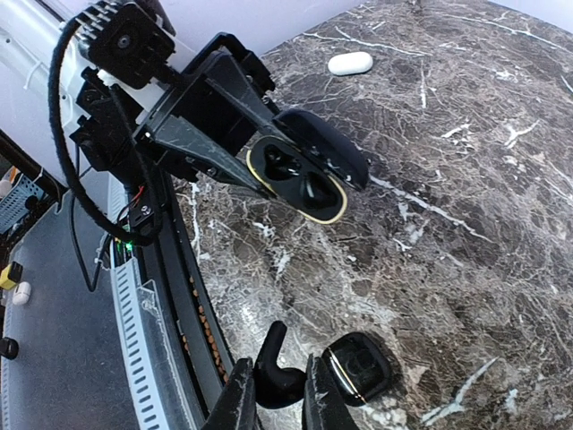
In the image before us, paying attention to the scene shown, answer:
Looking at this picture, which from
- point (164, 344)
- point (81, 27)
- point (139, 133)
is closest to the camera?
point (81, 27)

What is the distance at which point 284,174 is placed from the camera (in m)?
0.146

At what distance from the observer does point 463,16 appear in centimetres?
40.8

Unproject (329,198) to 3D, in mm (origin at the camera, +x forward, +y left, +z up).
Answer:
(141, -24, 8)

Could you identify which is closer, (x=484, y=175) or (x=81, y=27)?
(x=81, y=27)

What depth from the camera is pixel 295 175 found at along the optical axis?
0.144 metres

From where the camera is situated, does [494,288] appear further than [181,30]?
No

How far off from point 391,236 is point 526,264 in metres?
0.125

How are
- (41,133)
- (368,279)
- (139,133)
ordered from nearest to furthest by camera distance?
(139,133), (368,279), (41,133)

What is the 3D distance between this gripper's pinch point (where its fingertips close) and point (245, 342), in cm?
17.4

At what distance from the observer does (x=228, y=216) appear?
345 millimetres

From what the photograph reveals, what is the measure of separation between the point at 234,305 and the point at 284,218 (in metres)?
0.101

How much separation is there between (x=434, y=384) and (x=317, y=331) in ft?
0.340

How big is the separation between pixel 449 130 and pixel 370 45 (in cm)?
24.5

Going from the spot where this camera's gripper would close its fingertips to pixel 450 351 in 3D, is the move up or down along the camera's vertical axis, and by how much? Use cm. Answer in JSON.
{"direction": "down", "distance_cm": 4.8}

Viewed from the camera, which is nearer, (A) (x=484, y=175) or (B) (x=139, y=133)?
(B) (x=139, y=133)

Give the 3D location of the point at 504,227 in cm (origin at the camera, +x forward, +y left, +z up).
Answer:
(21.6, -19.6, -1.1)

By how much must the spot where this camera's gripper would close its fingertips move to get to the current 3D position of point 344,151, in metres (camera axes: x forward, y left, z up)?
(0.035, -0.028, 0.079)

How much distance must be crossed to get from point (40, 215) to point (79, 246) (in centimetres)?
28.6

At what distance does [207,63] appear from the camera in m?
0.171

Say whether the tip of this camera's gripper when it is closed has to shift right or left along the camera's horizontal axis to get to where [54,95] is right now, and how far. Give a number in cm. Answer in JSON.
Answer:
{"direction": "left", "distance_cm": 10.7}

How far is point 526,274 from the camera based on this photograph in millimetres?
188

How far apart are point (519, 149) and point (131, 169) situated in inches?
19.38

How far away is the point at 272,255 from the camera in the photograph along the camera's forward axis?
29.5 cm

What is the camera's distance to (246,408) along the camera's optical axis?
64 millimetres

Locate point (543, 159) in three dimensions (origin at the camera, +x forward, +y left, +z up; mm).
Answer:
(227, -270, 57)

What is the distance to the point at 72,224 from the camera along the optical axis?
1.598 ft
